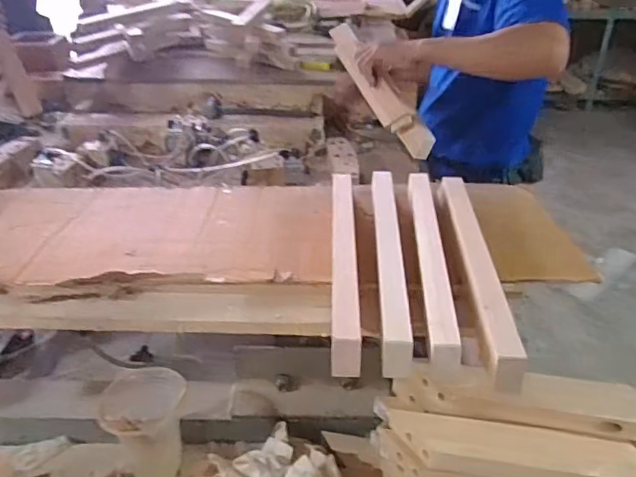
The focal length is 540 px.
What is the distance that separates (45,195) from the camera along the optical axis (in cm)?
96.4

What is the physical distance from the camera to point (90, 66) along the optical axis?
173.9 cm

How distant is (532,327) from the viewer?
6.824 ft

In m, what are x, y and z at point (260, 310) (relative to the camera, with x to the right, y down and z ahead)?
(-0.075, 0.093, 0.702)

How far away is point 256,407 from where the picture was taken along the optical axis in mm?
829

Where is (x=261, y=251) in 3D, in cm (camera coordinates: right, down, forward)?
(-8.3, 1.9, 79.0)

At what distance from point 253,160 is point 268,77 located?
0.537m

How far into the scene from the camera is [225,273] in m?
0.735

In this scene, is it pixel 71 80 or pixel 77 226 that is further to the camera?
pixel 71 80

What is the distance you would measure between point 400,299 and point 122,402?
1.465 ft

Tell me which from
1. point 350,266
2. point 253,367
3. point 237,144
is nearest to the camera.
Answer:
point 350,266

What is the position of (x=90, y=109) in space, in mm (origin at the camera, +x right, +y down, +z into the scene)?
(-687, -393, 1630)

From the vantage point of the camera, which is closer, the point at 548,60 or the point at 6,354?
the point at 548,60

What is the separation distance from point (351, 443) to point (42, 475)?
0.436 metres

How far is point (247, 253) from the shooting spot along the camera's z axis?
789mm

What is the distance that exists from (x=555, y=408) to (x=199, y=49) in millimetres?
1717

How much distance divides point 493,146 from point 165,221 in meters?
0.751

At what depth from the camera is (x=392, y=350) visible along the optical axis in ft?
1.856

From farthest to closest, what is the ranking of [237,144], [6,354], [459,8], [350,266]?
[6,354]
[237,144]
[459,8]
[350,266]

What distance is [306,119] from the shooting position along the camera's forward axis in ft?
5.122

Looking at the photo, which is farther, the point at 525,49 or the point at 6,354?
the point at 6,354

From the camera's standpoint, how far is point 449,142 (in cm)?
128.5

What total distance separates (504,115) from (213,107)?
2.748 ft
